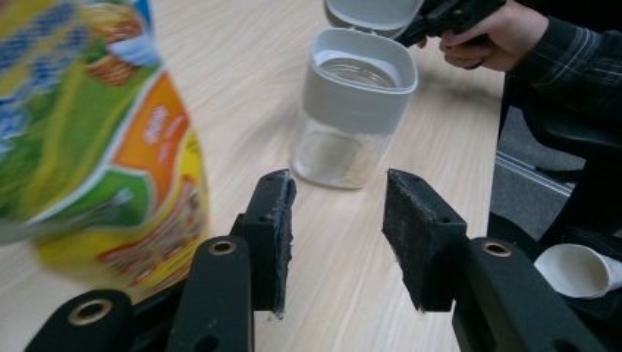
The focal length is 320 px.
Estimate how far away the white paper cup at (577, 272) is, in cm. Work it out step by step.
Physical size ≈ 5.3 cm
Edge pixels: (577, 245), (577, 298)
Size in pixels = 298 − 245 = 53 px
Distance = focal length × physical size ÷ size in pixels = 320 × 5.3 ÷ 53 = 32.0 cm
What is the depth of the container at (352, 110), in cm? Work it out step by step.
Physical size ≈ 6.8 cm
Edge pixels: (306, 82), (410, 100)
Size in pixels = √((410 − 306)² + (100 − 82)²) = 106 px
Distance = focal length × physical size ÷ size in pixels = 320 × 6.8 ÷ 106 = 20.5 cm
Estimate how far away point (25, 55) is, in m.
0.075
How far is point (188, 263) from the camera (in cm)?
16.1
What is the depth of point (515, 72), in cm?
35.6
